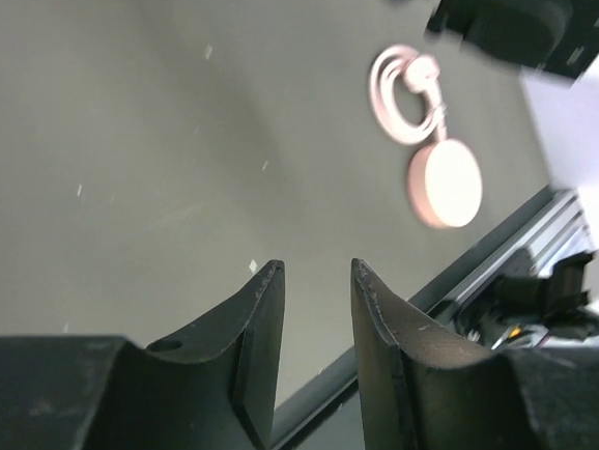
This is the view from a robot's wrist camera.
Give me the difference in range between the point at column 561, row 121 and the point at column 591, row 315, the first being farther. I need it in cm.
around 25.9 cm
Give me the difference in range between the point at column 523, row 136 and the point at column 440, row 170, the first being farther. I need it in cm.
around 16.5 cm
Give me the difference in range between the point at column 324, row 144 and the point at column 35, row 117, the first being farther. I need it in cm.
around 13.1 cm
